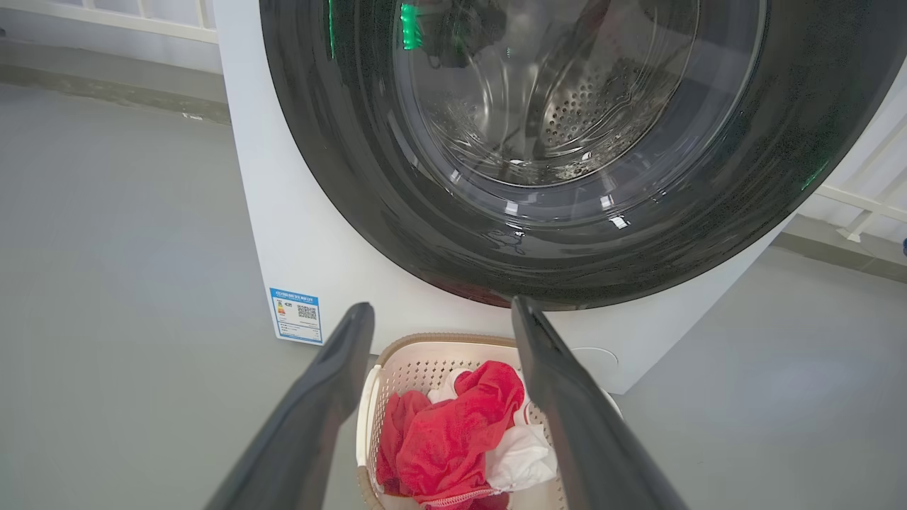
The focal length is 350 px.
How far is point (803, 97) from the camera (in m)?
0.244
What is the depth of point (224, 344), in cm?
50.3
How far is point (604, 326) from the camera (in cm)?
46.0
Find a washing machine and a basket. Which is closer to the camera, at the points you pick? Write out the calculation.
Washing machine: at (565, 153), depth: about 34.5 cm
Basket: at (420, 358), depth: about 44.4 cm
Comparison: 34.5 < 44.4
Answer: washing machine
